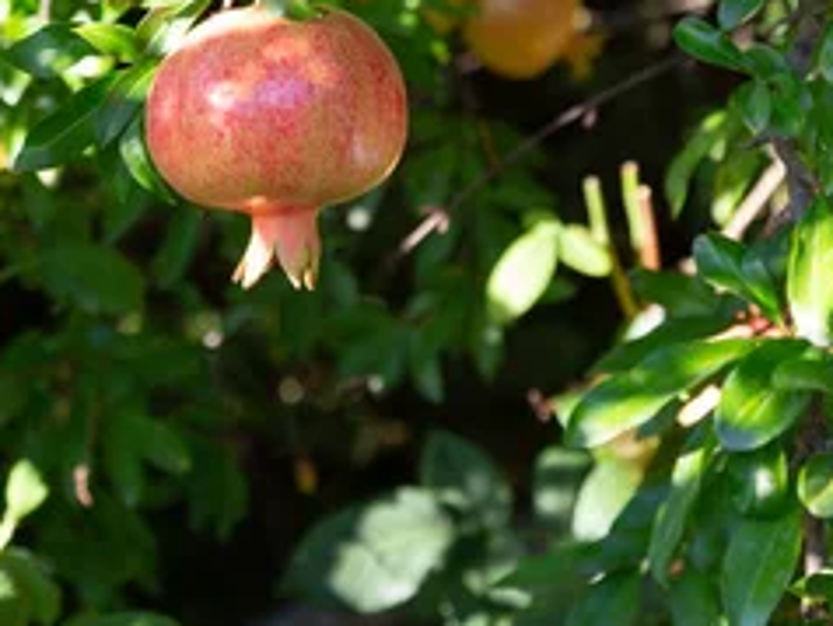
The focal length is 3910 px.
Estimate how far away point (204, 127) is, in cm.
123.0
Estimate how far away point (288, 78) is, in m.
1.23
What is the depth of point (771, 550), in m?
1.20
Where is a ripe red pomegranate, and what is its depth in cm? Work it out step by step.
Position in the image: (278, 127)
Opposite edges: (215, 208), (355, 19)
Apparent span = √((355 − 215)² + (208 − 19)²) = 235 px
Physical span ≈ 7.4 cm
Distance from the camera = focal length × physical span ÷ apparent span = 3910 × 7.4 ÷ 235 = 123.1 cm
